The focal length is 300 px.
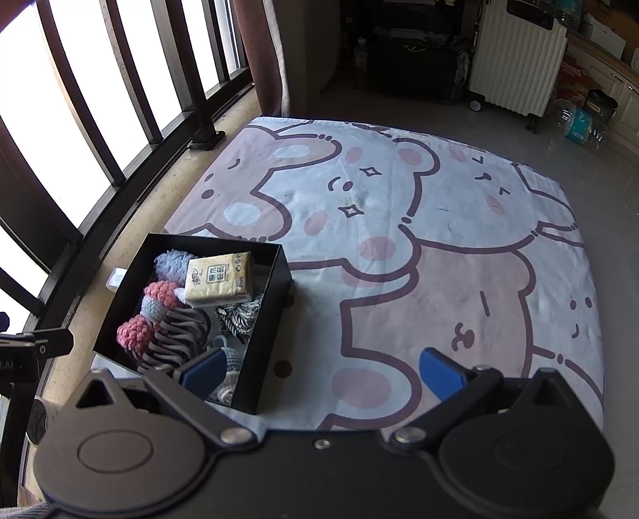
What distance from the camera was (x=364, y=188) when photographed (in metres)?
0.444

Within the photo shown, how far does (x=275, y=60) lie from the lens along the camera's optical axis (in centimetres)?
50.3

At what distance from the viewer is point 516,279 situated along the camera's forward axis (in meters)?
0.350

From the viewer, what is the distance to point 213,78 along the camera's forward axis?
615 mm

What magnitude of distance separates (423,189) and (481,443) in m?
0.450

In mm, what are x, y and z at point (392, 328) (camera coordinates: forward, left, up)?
(324, -74, -57)

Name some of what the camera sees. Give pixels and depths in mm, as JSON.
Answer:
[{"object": "yellow tissue pack", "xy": [220, 278], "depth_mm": 297}, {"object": "white suitcase", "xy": [515, 64], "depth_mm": 717}, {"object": "bear-print blanket", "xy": [399, 224], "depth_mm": 404}, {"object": "black open box", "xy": [272, 319], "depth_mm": 306}]

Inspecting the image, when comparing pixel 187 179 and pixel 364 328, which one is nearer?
pixel 364 328

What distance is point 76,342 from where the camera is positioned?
14.97 inches

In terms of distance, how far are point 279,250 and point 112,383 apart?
0.245m

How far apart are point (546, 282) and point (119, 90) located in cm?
77.8

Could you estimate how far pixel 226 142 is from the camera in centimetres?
65.0

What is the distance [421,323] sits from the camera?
325mm

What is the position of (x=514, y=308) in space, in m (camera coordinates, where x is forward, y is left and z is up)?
(0.328, -0.245, -0.040)

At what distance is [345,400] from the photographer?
0.285m

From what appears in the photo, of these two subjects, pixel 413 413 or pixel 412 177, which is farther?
pixel 412 177

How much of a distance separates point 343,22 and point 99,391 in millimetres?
1484

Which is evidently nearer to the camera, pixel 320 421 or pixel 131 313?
pixel 320 421
